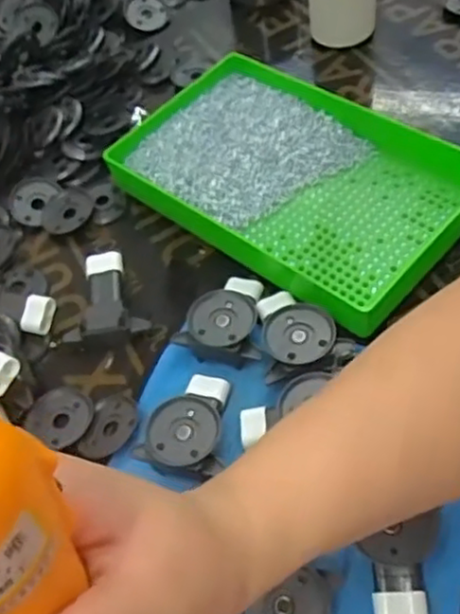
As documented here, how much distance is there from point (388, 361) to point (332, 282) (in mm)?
192

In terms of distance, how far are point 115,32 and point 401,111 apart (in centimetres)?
29.1

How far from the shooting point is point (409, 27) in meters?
0.63

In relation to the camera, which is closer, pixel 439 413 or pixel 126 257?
pixel 439 413

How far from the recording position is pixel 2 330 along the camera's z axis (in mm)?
459

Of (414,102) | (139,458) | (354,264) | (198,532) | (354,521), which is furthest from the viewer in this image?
(414,102)

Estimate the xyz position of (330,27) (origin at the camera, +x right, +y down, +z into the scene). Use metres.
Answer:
(0.088, -0.244, 0.611)

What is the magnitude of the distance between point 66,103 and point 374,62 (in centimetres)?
26.5

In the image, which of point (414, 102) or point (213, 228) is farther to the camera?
point (414, 102)

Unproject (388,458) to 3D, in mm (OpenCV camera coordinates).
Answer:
(57, 54, 247)

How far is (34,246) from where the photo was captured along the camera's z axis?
52.5cm

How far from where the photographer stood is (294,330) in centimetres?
41.1

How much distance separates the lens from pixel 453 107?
21.58 inches

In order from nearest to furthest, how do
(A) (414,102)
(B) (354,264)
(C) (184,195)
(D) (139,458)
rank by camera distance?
(D) (139,458) < (B) (354,264) < (C) (184,195) < (A) (414,102)

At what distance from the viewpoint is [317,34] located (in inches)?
24.28

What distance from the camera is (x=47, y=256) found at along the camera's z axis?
51.8 centimetres

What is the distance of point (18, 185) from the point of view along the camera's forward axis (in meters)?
0.55

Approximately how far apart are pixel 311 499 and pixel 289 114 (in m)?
0.36

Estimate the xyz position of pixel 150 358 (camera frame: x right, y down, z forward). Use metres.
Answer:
(-0.052, 0.034, 0.449)

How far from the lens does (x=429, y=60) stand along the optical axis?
0.60 metres

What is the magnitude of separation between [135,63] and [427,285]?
13.28 inches

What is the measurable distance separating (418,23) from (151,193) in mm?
312
